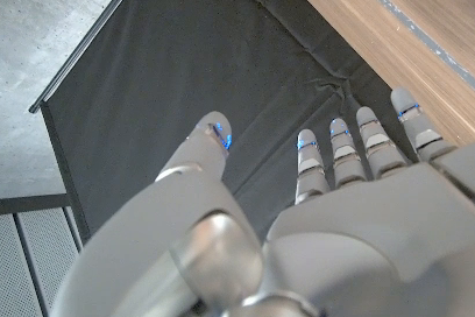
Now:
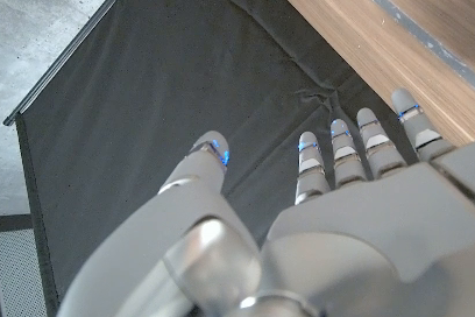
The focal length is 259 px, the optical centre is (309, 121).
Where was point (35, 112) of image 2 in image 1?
[59, 100]
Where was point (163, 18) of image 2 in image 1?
[178, 8]
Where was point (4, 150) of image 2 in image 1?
[28, 136]
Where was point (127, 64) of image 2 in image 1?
[146, 54]
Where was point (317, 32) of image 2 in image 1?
[329, 24]
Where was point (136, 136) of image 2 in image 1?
[161, 123]
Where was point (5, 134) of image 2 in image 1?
[28, 121]
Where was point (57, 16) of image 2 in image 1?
[73, 7]
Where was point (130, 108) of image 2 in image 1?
[153, 96]
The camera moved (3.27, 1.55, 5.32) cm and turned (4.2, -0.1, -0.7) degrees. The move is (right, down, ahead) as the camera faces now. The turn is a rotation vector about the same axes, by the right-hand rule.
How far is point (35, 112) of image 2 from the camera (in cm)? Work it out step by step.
Match in image 1: (59, 100)
Lens distortion: small
With the camera's turn undone = (59, 100) rotated by (-4.2, 0.1, 0.7) degrees = (61, 116)
Disparity in x = 61 − 35 = 26 px
Pixels from centre = 61 − 309 = -248 px
Depth = (focal length × move right − pixels from centre × move ahead) ÷ disparity = (259 × 3.27 − (-248) × 5.32) ÷ 26 = (846.93 − (-1319.36)) ÷ 26 = 2166.29 ÷ 26 = 83.3 cm
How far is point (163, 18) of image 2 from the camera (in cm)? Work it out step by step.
Match in image 1: (178, 8)
Lens distortion: small, but non-square pixels can throw off triangulation
Depth by eye ≈ 73.6 cm
